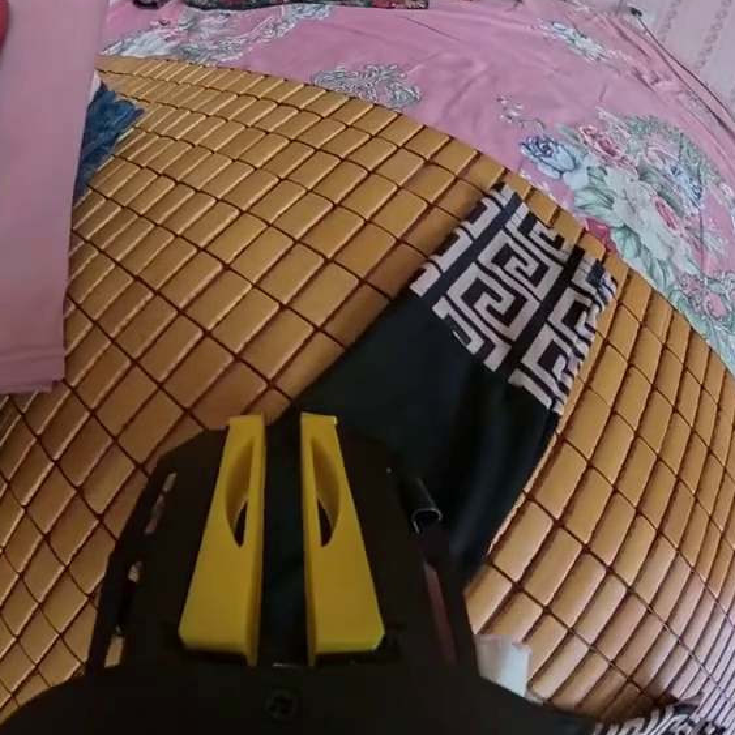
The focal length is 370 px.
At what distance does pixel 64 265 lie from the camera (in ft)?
0.69

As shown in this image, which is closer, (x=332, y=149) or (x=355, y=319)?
(x=355, y=319)

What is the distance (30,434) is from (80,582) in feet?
0.39

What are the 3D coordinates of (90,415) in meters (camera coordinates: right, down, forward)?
(-0.189, 0.029, 0.202)

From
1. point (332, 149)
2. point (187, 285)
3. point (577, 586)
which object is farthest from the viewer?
point (332, 149)

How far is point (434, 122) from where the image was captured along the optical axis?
0.32m

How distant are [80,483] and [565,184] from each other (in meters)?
0.47

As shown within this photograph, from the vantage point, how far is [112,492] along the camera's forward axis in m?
0.19

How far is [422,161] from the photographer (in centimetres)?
29.7

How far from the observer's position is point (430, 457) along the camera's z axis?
20.2cm

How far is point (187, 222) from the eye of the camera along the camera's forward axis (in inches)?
10.16

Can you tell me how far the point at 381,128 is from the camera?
1.015 ft

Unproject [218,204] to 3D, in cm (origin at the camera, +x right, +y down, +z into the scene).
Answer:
(-11.3, -13.5, 26.6)

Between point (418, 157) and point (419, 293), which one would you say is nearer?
point (419, 293)

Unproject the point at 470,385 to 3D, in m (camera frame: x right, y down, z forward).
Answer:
(0.062, 0.010, 0.220)

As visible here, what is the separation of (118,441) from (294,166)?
0.26 metres

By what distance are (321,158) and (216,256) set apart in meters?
0.13

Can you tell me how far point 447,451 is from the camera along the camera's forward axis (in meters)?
0.20

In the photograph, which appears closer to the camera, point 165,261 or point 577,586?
point 577,586

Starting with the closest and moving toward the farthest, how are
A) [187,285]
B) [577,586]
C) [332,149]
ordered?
1. [577,586]
2. [187,285]
3. [332,149]

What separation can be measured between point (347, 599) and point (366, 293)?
20.9 centimetres

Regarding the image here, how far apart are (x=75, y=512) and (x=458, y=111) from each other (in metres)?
0.49

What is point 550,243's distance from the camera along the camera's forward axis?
0.27 meters
